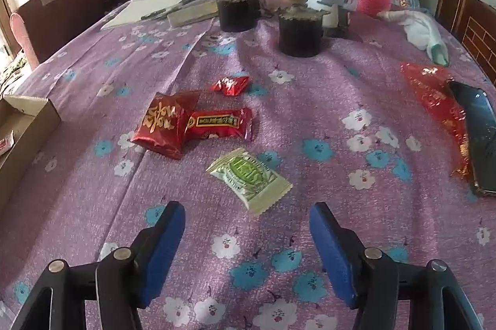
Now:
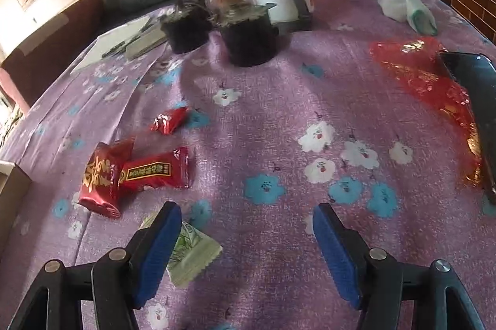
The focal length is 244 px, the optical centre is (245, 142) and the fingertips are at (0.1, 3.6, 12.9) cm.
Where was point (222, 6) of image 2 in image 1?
[286, 2]
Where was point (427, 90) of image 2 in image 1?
[435, 105]
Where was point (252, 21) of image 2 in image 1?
[310, 22]
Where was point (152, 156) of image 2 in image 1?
[216, 110]
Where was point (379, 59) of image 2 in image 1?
[406, 75]
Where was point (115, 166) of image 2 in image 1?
[181, 113]
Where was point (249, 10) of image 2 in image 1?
[306, 10]
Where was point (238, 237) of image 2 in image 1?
[299, 181]
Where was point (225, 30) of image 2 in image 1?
[287, 23]
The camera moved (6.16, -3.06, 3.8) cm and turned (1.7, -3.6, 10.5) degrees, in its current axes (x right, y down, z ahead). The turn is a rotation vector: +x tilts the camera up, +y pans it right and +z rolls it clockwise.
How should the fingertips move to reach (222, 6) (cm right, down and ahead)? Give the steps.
In image 1: (286, 2)
Lens distortion: too large to triangulate
Estimated depth ≈ 23.1 cm
Right of the camera ≈ -2.5 cm
Down from the camera ≈ -14.5 cm
From the fingertips = (right, down, depth) - fingertips = (-2.5, -14.5, 23.1) - (0.1, 3.6, 12.9) = (-2.6, -18.1, 10.2) cm
Between the fingers? no
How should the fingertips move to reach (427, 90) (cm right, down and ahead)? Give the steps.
In image 1: (435, 105)
Lens distortion: too large to triangulate
Estimated depth ≈ 15.3 cm
Right of the camera ≈ 14.7 cm
Down from the camera ≈ -4.2 cm
From the fingertips = (right, down, depth) - fingertips = (14.7, -4.2, 15.3) - (0.1, 3.6, 12.9) = (14.6, -7.8, 2.4) cm
Between the fingers? no
